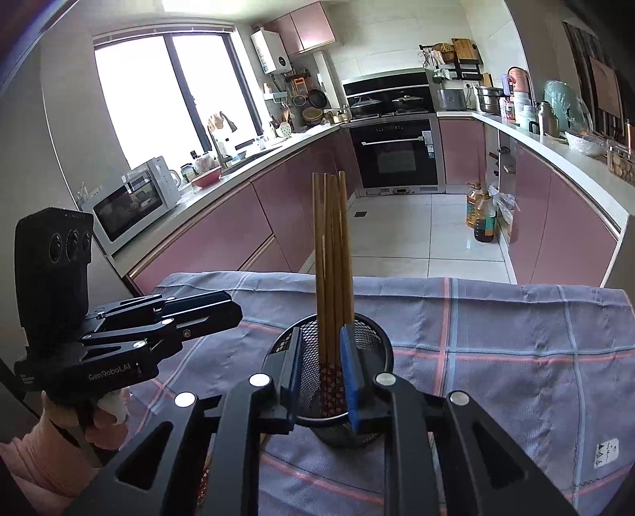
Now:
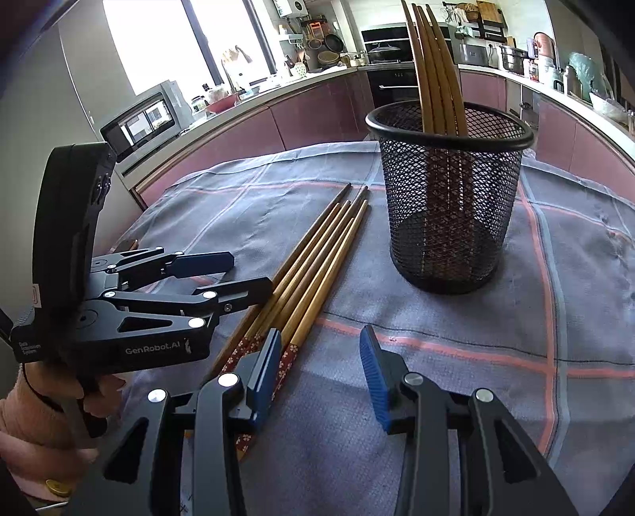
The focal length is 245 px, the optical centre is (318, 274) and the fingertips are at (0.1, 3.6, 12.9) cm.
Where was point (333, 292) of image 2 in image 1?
[268, 439]
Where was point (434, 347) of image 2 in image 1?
[321, 483]
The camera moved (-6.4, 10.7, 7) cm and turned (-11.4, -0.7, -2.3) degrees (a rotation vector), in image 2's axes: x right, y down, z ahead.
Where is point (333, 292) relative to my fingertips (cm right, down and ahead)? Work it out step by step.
In image 1: (268, 439)
Lens distortion: too large to triangulate
Depth ≈ 16.1 cm
Right of the camera = (x - centre x) × depth / focal length = (333 - 318) × 16.1 / 245 = 1.0 cm
Down from the camera = (y - centre y) × depth / focal length = (292 - 274) × 16.1 / 245 = 1.2 cm
Offset = (right, down, depth) - fingertips = (1.0, 1.2, 16.1) - (0.1, 3.6, 12.9) = (0.9, -2.4, 3.2) cm
If I closed now, would that point be between the fingertips? no
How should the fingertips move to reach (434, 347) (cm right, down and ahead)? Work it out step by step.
In image 1: (321, 483)
Lens distortion: too large to triangulate
Depth ≈ 11.5 cm
Right of the camera ≈ 6.2 cm
Down from the camera ≈ 3.8 cm
Offset = (right, down, depth) - fingertips = (6.2, 3.8, 11.5) - (0.1, 3.6, 12.9) = (6.1, 0.2, -1.4) cm
If I closed now, would that point be between the fingertips? no
